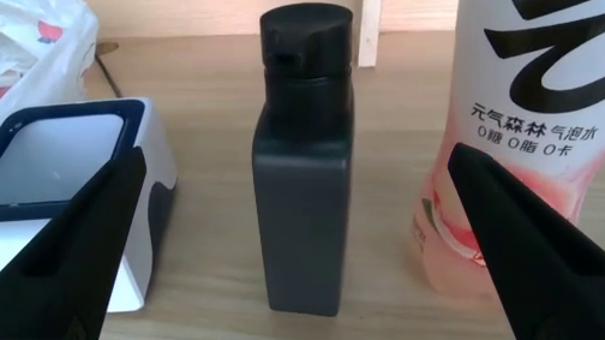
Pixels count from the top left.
checking depth order, the white barcode scanner seen at <51, 198> or the point at <169, 200> nearer the camera?
=> the white barcode scanner seen at <51, 198>
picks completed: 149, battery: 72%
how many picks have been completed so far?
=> 149 picks
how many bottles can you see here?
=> two
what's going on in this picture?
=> a black bottle stands on a wooden surface between two dark gripper fingers, with a white and dark blue device and a plastic bag on the left and a pink drink bottle on the right.
Does the point at <304, 39> fall at a range of less than 2.5 inches from the camera? Write 1 for yes and 0 for no.
=> 0
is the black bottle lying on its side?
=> no, it's upright
